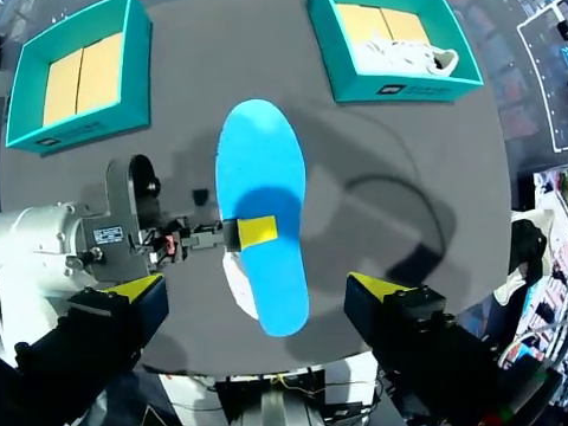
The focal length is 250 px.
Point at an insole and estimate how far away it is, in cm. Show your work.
Position in the image: (263, 211)
Edge pixels: (223, 219), (301, 217)
Size in pixels = √((301 − 223)² + (219 − 217)²) = 78 px
True size ≈ 7.6 cm
Depth = focal length × true size ÷ size in pixels = 250 × 7.6 ÷ 78 = 24.4 cm
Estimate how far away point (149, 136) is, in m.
0.504
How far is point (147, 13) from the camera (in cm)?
51.1
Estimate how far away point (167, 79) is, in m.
0.507
